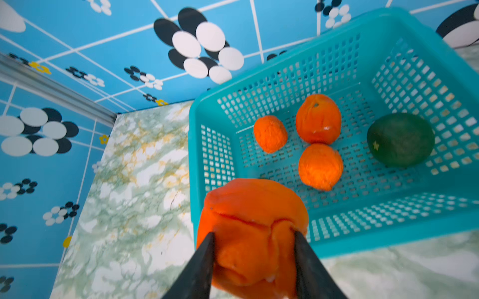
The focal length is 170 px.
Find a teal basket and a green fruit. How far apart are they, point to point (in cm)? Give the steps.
Teal basket: pixel (381, 63), depth ≈ 27.1 cm
Green fruit: pixel (400, 134), depth ≈ 20.9 cm
Offset in the image plane ≈ 11.4 cm
Depth offset = 27.1 − 20.9 = 6.2 cm
Straight-line distance = √(offset in the image plane² + depth offset²) = √(11.4² + 6.2²) = 13.0 cm
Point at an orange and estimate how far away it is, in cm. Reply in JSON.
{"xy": [318, 116], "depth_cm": 25.5}
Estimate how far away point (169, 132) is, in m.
0.446
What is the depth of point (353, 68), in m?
0.297
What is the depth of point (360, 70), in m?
0.298
